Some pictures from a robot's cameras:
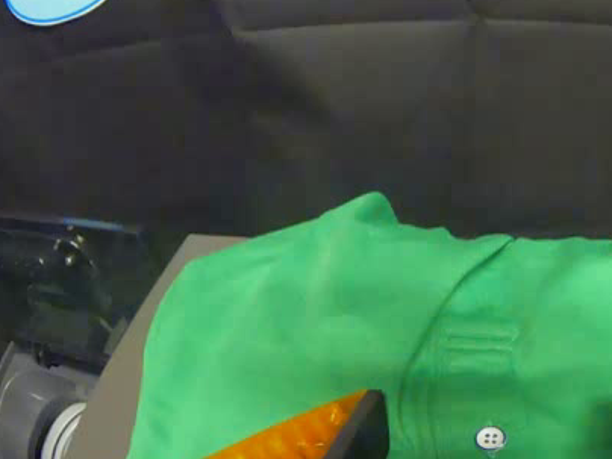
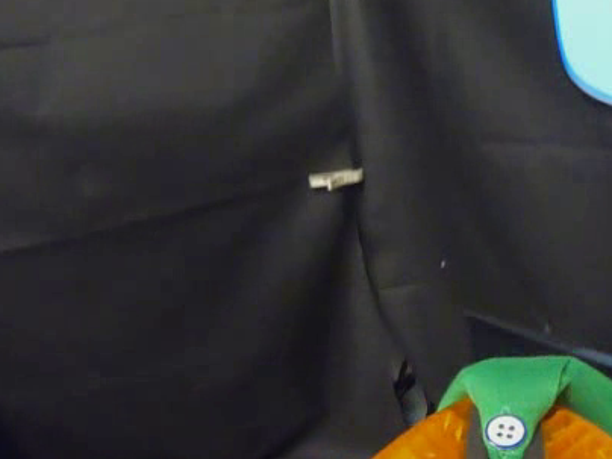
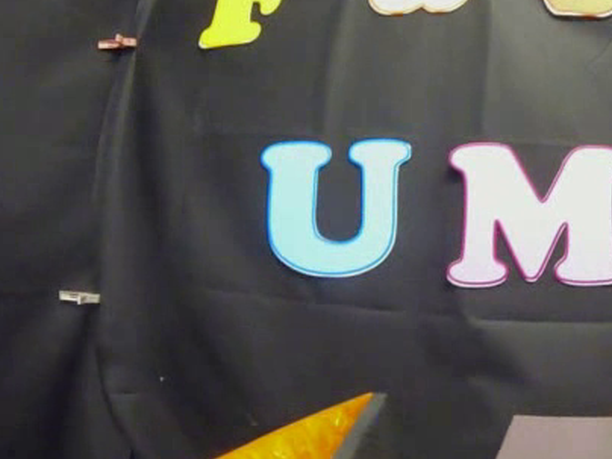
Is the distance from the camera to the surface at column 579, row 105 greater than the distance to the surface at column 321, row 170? no
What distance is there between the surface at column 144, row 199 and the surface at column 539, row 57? 1.035 m
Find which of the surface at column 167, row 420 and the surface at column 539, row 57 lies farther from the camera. the surface at column 167, row 420
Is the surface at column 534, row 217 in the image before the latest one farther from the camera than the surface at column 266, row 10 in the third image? no
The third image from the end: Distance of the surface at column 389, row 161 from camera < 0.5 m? no
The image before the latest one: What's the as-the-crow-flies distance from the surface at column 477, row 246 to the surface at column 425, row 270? 0.185 m
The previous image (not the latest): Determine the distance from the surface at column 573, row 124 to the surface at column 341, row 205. 0.577 m
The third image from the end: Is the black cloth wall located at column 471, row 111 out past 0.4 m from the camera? yes
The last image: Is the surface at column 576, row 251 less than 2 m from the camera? yes
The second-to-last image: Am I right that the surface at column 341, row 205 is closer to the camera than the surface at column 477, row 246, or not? no
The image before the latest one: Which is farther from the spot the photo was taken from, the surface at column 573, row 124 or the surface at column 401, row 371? the surface at column 401, row 371
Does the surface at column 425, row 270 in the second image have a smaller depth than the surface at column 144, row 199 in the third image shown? yes
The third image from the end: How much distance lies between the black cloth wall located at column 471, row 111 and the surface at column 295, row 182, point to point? 0.294 m
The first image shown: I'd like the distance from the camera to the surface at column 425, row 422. 0.157 m
